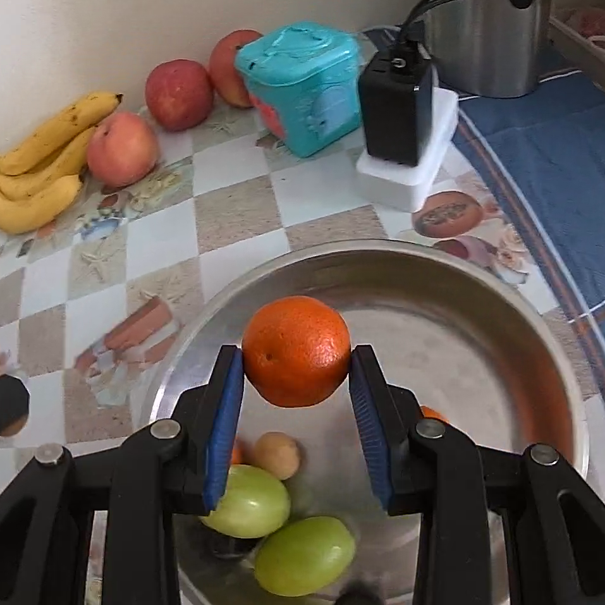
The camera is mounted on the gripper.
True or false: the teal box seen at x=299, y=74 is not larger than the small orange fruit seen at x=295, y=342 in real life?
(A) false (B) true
A

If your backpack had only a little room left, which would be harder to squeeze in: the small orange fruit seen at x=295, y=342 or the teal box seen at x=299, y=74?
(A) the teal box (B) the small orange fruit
A

